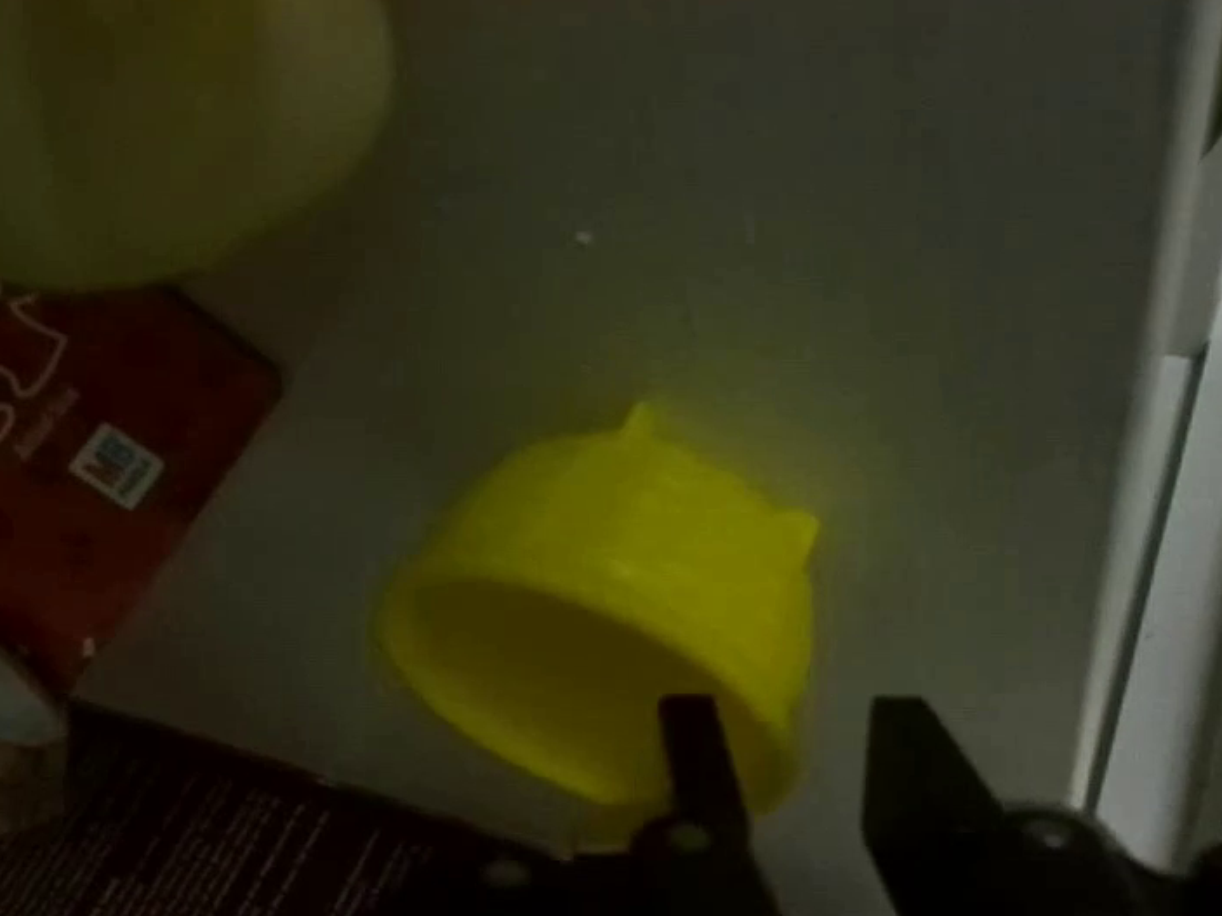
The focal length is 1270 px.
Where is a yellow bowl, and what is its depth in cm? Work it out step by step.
Pixel: (602, 584)
Edges: (475, 484), (795, 763)
Apparent size = √((795 − 475)² + (763 − 484)²) = 425 px
Real size ≈ 5.2 cm
Distance from the camera = focal length × real size ÷ apparent size = 1270 × 5.2 ÷ 425 = 15.5 cm
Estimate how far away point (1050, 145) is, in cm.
11.0
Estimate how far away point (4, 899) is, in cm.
35.3
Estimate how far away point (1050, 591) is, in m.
0.160
